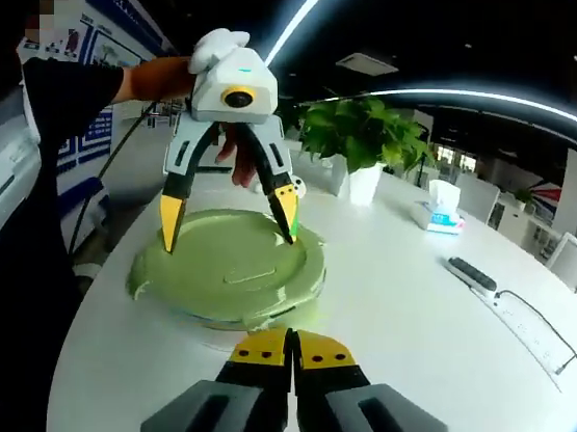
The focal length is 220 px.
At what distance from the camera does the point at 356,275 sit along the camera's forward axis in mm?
296

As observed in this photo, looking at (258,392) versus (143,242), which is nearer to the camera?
(258,392)

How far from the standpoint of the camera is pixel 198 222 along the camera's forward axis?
0.23 metres

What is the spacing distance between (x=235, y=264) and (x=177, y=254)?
0.06 metres

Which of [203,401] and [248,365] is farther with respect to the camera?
[248,365]

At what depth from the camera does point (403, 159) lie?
484 mm

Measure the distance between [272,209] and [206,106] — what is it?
121 millimetres

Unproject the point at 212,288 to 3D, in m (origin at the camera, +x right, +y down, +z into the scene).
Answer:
(-0.055, 0.051, 0.146)

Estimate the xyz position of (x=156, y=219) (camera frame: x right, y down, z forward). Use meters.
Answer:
(-0.263, 0.004, 0.381)

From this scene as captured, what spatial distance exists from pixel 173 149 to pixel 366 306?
272mm

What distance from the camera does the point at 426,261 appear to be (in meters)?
0.35

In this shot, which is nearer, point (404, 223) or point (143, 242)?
point (143, 242)

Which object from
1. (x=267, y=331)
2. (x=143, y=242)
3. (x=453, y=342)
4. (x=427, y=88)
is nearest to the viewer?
(x=267, y=331)

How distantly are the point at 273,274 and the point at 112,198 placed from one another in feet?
4.89

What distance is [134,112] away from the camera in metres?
2.08

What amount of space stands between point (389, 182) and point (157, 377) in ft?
3.86

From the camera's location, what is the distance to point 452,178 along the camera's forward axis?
378.3 cm

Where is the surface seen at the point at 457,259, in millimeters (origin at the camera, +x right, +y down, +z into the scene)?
(333, 81, 333)

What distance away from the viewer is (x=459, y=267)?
1.013 feet

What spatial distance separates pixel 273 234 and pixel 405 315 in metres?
0.19

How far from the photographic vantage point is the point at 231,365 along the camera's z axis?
0.07m

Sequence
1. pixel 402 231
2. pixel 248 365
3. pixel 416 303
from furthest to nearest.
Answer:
pixel 402 231, pixel 416 303, pixel 248 365

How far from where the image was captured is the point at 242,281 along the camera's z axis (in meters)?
0.16
